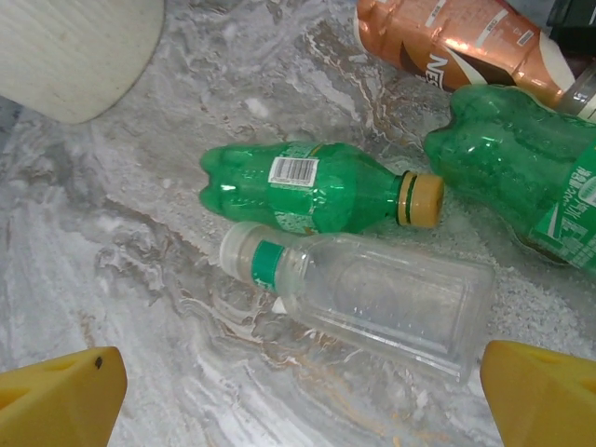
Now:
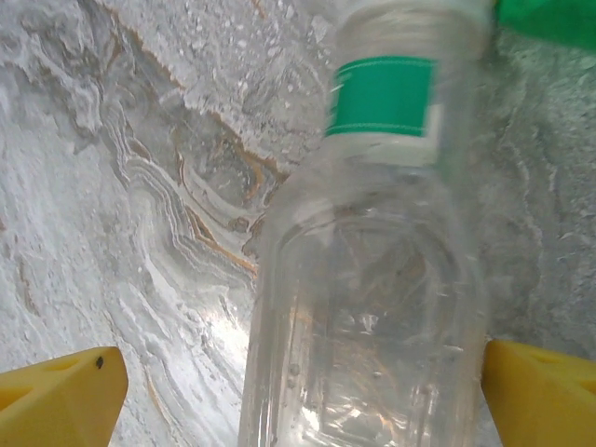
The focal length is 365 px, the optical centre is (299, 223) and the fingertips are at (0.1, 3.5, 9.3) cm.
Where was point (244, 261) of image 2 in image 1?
[253, 341]
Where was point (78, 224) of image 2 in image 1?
[154, 348]
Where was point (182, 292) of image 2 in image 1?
[221, 371]
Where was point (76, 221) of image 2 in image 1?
[153, 346]
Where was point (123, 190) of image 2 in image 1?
[180, 319]
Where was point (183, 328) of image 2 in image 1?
[225, 394]
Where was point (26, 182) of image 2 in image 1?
[120, 331]
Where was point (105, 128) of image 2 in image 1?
[166, 286]
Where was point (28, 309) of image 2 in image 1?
[125, 416]
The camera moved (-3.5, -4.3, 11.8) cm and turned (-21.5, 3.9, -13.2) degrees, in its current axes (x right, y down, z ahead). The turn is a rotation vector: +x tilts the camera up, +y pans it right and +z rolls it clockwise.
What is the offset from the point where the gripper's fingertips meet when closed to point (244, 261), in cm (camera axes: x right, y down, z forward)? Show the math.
Match in image 1: (253, 341)
Lens distortion: small
Without the rotation = (253, 341) rotated by (21.5, -3.9, 13.2) degrees = (220, 186)
Disparity in y = 186 - 261 = -75 px
Pixels from centre = 186 - 223 = -37 px
Depth = (focal length * move down - pixels from centre * move ahead) / disparity = (365 * (-4.3) - (-37) * 11.8) / (-75) = (-1569.5 - (-436.6)) / (-75) = -1132.9 / (-75) = 15.1 cm
Right of the camera = (x - centre x) * depth / focal length = (244 - 299) * 15.1 / 365 = -2.3 cm
Down from the camera = (y - centre y) * depth / focal length = (261 - 223) * 15.1 / 365 = 1.6 cm
Offset = (right, down, depth) - fingertips = (-2.3, 1.6, 15.1) - (0.1, 3.5, 9.3) = (-2.4, -1.9, 5.8) cm
Would the fingertips close on that exact spot? no
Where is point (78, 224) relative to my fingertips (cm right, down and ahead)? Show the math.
Match in image 1: (154, 348)
Lens distortion: small
Without the rotation = (154, 348) rotated by (21.5, -3.9, 13.2) degrees = (121, 171)
Disparity in y = 171 - 224 = -53 px
Pixels from centre = 171 - 223 = -52 px
Depth = (focal length * move down - pixels from centre * move ahead) / disparity = (365 * (-4.3) - (-52) * 11.8) / (-53) = (-1569.5 - (-613.6)) / (-53) = -955.9 / (-53) = 18.0 cm
Right of the camera = (x - centre x) * depth / focal length = (78 - 299) * 18.0 / 365 = -10.9 cm
Down from the camera = (y - centre y) * depth / focal length = (224 - 223) * 18.0 / 365 = 0.0 cm
Offset = (right, down, depth) - fingertips = (-10.9, 0.0, 18.0) - (0.1, 3.5, 9.3) = (-11.0, -3.5, 8.7) cm
Would the fingertips close on that exact spot? no
